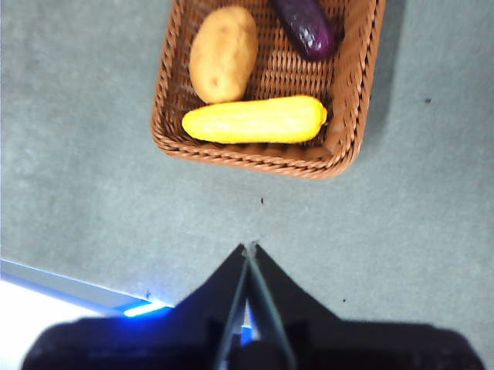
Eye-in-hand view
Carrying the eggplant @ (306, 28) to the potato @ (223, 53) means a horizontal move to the left in the frame.
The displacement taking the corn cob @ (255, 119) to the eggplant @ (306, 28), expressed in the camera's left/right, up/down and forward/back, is 5 cm right, 8 cm up and 1 cm forward.
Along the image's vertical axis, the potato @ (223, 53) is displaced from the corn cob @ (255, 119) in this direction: up.
